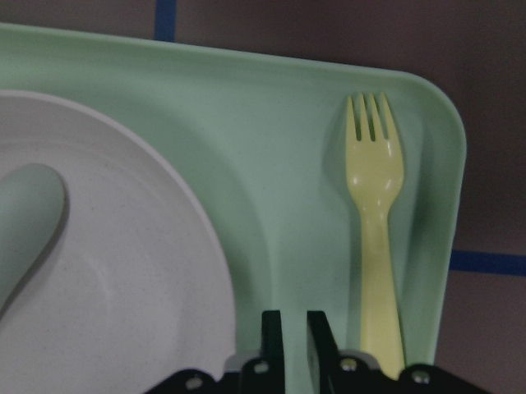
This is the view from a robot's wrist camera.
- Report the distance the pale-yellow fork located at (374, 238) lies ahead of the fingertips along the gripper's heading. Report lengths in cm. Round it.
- Still 2 centimetres.
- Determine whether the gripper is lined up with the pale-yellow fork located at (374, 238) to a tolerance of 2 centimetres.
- no
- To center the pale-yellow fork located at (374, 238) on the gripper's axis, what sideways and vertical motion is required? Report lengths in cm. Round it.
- The gripper should go 4 centimetres right and 4 centimetres up.
